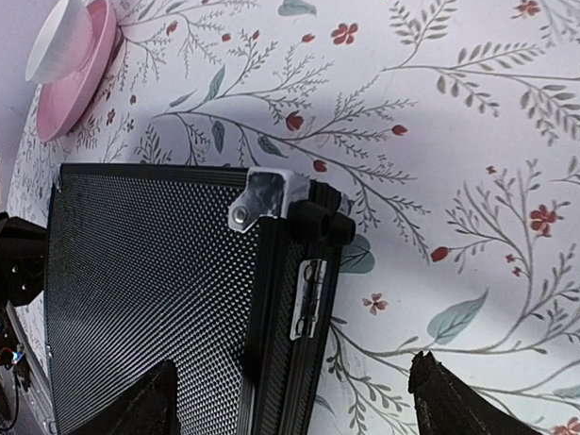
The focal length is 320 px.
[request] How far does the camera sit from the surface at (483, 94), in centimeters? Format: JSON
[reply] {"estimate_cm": 12.6}
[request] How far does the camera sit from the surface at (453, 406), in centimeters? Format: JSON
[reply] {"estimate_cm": 6.5}
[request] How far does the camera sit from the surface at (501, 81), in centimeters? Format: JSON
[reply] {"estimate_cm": 12.1}
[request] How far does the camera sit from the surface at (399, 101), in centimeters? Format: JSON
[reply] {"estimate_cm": 14.6}
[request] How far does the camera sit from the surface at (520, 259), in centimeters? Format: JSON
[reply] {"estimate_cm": 11.4}
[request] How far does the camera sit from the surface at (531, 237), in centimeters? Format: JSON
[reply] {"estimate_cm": 11.3}
